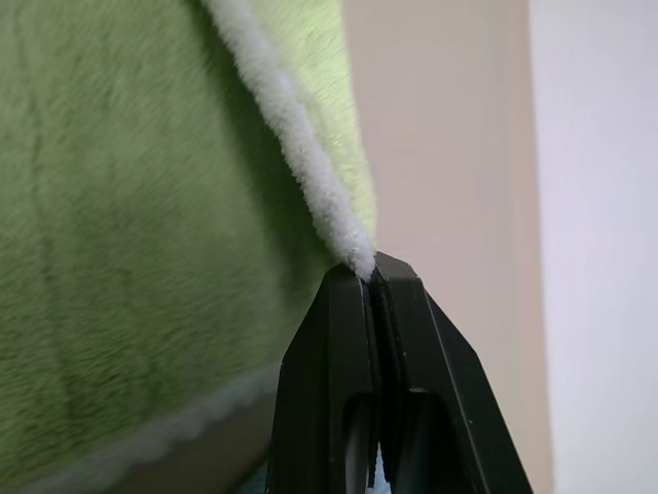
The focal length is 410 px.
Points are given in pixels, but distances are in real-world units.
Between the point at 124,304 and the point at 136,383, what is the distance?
1.4cm

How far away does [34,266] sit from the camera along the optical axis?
0.06 meters

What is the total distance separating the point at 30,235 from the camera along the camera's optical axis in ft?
0.20

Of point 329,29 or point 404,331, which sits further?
point 329,29

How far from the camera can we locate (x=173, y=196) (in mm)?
77

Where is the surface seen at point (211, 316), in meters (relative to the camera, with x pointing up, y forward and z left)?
(-0.014, 0.081, 0.023)

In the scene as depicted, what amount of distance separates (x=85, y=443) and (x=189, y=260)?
0.03 m

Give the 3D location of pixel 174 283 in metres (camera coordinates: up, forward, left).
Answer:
(-0.007, 0.076, 0.028)

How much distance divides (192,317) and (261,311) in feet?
0.06

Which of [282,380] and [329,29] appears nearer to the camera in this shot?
[282,380]

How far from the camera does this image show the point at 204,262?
0.08 meters

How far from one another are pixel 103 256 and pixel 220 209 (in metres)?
0.02

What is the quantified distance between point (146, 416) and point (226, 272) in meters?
0.03

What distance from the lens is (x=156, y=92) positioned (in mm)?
75

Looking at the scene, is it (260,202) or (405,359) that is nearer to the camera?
(405,359)

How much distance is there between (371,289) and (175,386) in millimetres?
41

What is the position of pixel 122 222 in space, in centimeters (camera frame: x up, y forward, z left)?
(0.4, 7.0, 3.5)

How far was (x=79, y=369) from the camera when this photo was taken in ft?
0.21

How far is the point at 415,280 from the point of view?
76mm

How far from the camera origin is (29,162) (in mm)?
61

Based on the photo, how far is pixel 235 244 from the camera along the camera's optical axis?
8.6 centimetres
